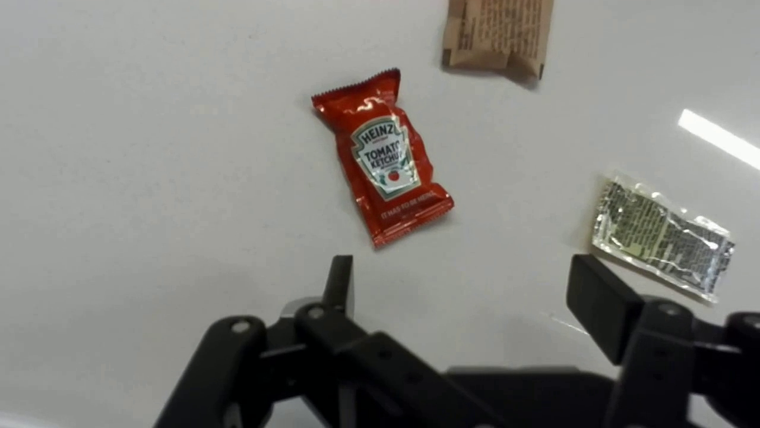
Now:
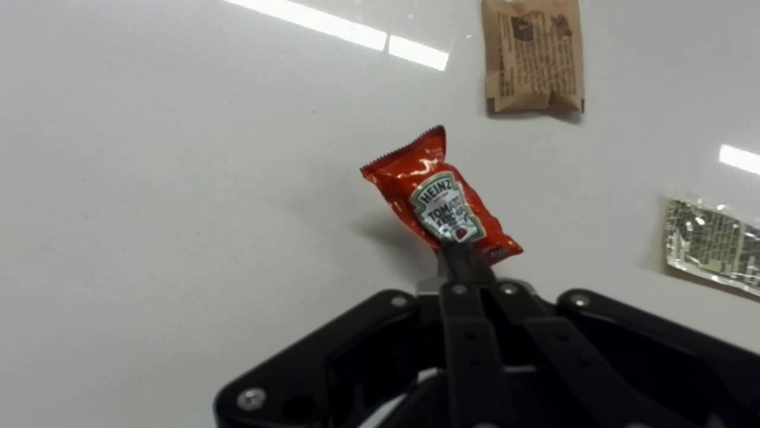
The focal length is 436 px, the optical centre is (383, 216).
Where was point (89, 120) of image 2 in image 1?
out of view
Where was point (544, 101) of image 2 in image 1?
[502, 61]
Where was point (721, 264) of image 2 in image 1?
[641, 249]
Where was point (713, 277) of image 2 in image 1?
[629, 259]
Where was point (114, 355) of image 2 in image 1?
[10, 280]
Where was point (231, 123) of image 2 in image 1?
[154, 37]
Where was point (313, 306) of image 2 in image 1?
[233, 249]
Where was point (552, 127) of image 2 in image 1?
[506, 90]
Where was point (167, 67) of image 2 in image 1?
out of view
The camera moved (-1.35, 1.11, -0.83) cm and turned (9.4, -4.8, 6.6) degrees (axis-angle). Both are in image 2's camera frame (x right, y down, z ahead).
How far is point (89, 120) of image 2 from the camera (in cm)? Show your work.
Same point in image 1: out of view, so can't triangulate
Depth ≈ 20.1 cm
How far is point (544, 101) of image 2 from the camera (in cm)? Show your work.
Same point in image 1: (502, 61)
Lens distortion: small
Without the rotation = (502, 61) rotated by (-9.4, 4.8, -6.6) degrees = (521, 121)
Disparity in x = 521 - 544 = -23 px
Pixels from centre = 521 - 383 = 138 px
Depth = (focal length × move right - pixels from centre × move ahead) / disparity = (436 × (-1.35) - 138 × (-0.83)) / (-23) = (-588.6 - (-114.54)) / (-23) = -474.06 / (-23) = 20.6 cm
